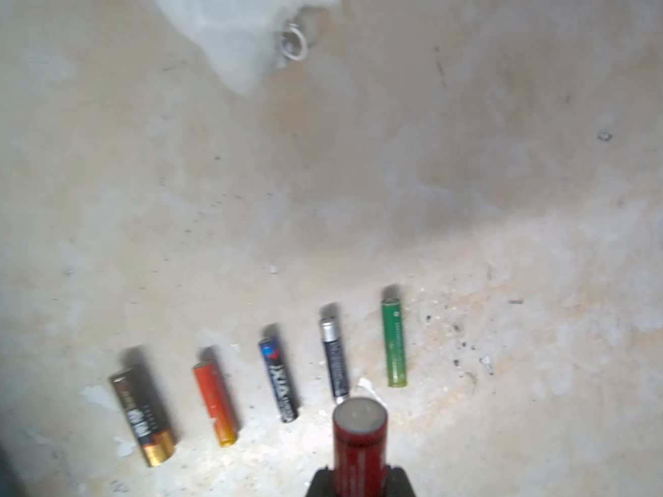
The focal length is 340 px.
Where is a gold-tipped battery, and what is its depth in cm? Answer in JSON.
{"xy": [131, 382], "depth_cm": 16.7}
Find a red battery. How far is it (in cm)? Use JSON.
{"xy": [359, 418], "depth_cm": 7.7}
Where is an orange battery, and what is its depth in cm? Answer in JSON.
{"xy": [205, 371], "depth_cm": 17.0}
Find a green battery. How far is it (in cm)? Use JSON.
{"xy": [390, 304], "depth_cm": 16.7}
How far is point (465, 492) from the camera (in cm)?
19.5
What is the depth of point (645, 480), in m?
0.20
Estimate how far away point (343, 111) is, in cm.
16.1
